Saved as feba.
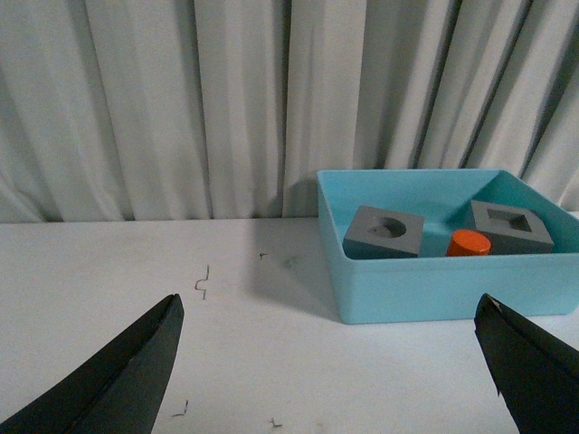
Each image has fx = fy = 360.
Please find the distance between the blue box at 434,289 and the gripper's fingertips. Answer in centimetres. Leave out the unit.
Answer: 33.9
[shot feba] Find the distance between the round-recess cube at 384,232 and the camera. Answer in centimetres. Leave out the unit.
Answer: 47.4
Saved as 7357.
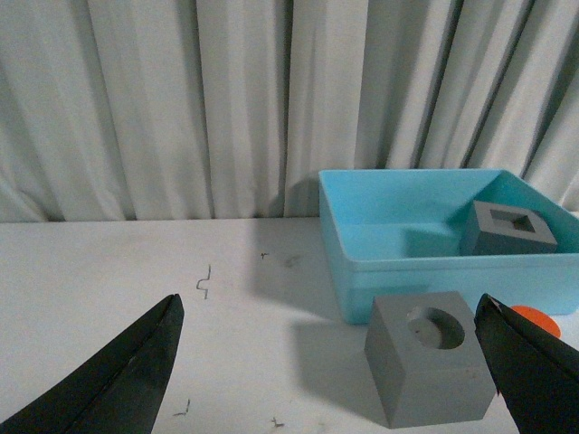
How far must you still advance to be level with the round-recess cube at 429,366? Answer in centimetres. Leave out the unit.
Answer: 11.2
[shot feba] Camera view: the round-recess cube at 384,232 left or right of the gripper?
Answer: right
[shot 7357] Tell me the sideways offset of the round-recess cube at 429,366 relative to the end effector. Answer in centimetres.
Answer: 10.3 right
